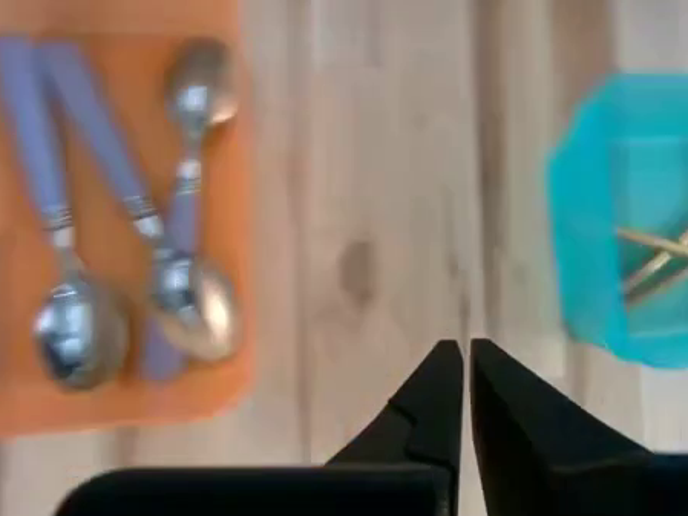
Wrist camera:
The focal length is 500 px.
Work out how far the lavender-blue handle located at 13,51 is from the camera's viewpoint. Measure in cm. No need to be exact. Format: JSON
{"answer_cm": 22}
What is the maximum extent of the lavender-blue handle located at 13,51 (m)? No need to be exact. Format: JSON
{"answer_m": 0.08}
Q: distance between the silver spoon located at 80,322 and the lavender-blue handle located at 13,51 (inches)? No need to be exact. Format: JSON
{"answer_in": 5}
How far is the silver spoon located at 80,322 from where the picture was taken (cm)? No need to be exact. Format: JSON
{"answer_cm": 21}
